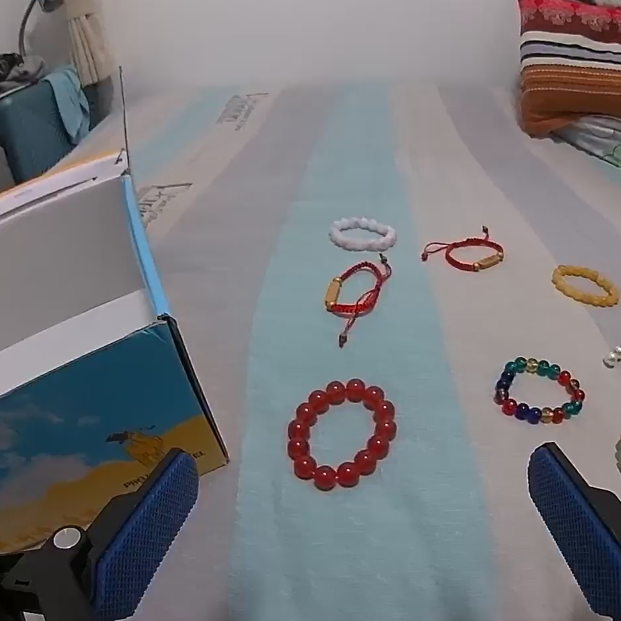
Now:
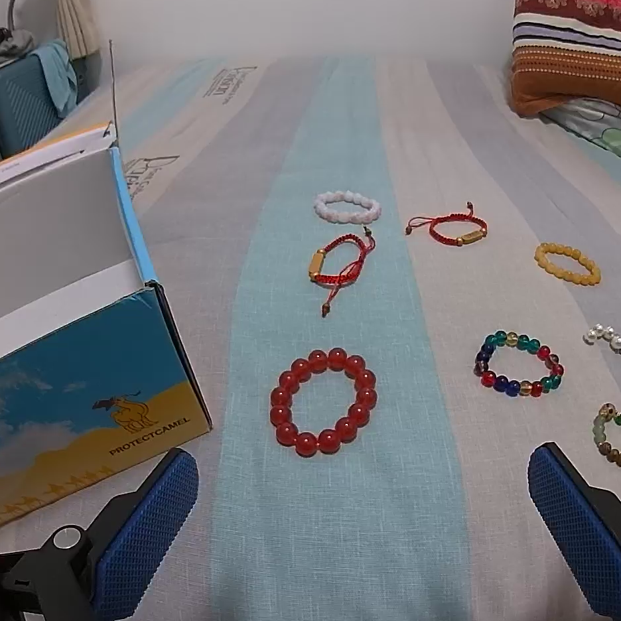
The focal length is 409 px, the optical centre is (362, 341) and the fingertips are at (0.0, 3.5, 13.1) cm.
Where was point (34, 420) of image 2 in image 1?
[47, 452]
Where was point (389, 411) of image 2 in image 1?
[410, 443]
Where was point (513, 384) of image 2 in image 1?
[534, 411]
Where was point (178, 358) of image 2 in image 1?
[192, 391]
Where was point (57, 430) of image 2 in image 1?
[70, 463]
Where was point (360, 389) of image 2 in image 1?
[379, 421]
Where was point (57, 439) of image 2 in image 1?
[70, 471]
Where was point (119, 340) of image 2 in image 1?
[132, 374]
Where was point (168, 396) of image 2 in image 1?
[182, 429]
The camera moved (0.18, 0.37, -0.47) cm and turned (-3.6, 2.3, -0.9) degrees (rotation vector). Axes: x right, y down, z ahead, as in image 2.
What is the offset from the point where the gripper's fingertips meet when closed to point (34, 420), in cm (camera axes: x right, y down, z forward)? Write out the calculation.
Match in image 1: (47, 452)
Lens distortion: too large to triangulate
Depth by eye ≈ 15.0 cm
Right of the camera ≈ -16.1 cm
Down from the camera ≈ 3.9 cm
From the fingertips = (right, down, depth) - fingertips = (-16.1, 3.9, 15.0) - (0.0, 3.5, 13.1) = (-16.1, 0.4, 1.9) cm
Between the fingers? no
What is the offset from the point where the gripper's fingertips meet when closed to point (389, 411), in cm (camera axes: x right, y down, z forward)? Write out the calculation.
Match in image 1: (410, 443)
Lens distortion: small
Without the rotation = (410, 443) rotated by (3.6, -2.3, 0.9) degrees = (392, 416)
Parallax in y = 416 - 411 = 5 px, too small to triangulate
Depth by eye ≈ 25.7 cm
Right of the camera = (x - centre x) · depth / focal length = (389 - 362) · 25.7 / 409 = 1.7 cm
Down from the camera = (y - centre y) · depth / focal length = (411 - 341) · 25.7 / 409 = 4.4 cm
From the fingertips = (right, down, depth) - fingertips = (1.7, 4.4, 25.7) - (0.0, 3.5, 13.1) = (1.7, 0.9, 12.6) cm
Between the fingers? no
